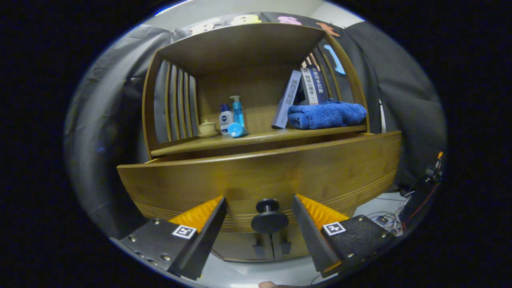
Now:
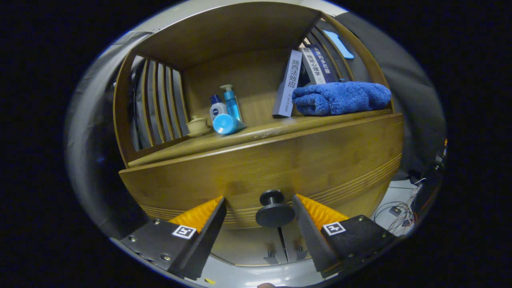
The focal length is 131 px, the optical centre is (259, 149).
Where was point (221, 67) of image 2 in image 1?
[231, 78]
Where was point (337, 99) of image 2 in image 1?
[314, 118]
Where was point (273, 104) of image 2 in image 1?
[272, 115]
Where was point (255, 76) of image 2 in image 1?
[260, 90]
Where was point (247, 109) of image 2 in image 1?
[250, 118]
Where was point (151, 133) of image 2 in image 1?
[170, 129]
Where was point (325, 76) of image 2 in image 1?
[318, 95]
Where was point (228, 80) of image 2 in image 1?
[236, 90]
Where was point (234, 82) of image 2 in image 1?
[241, 93]
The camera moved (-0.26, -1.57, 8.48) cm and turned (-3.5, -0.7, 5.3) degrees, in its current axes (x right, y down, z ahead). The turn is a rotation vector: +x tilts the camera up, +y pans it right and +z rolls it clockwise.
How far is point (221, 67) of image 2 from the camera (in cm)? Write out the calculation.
Match in image 1: (231, 78)
Lens distortion: too large to triangulate
Depth by eye ≈ 42.3 cm
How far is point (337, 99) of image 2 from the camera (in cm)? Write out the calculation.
Match in image 1: (314, 118)
Lens distortion: too large to triangulate
Depth by eye ≈ 13.9 cm
